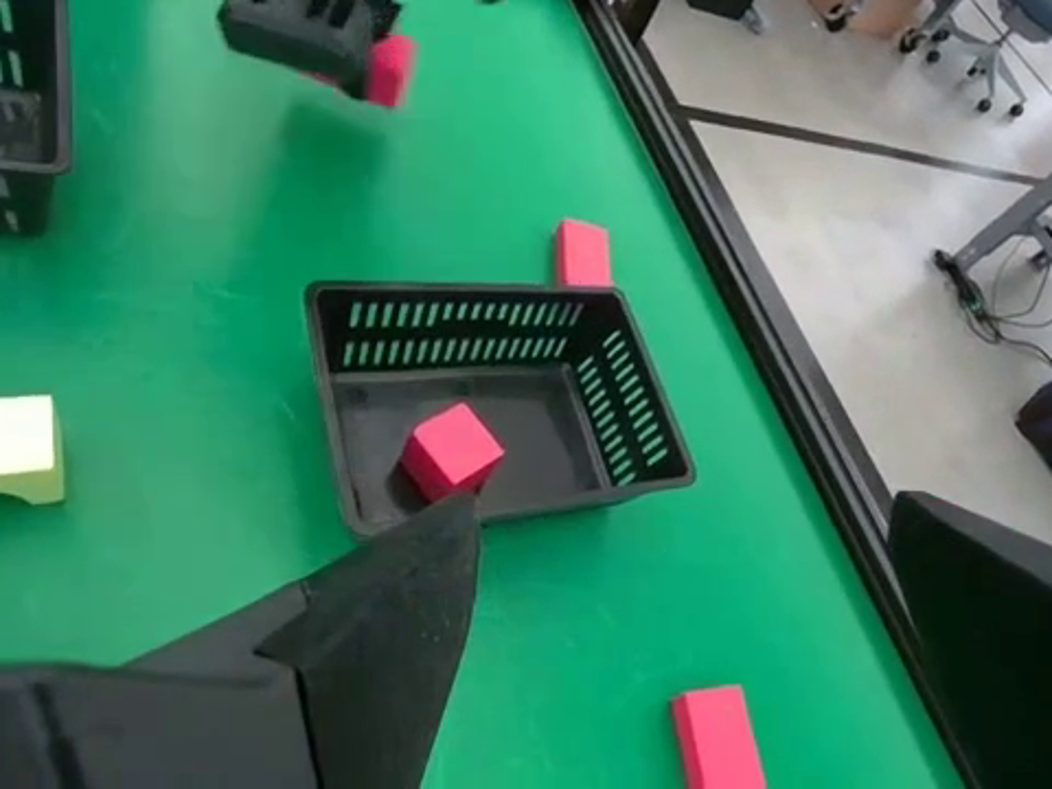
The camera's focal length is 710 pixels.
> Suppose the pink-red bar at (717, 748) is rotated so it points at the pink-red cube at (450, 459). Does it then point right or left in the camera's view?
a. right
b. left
b. left
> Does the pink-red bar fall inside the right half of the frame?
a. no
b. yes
b. yes
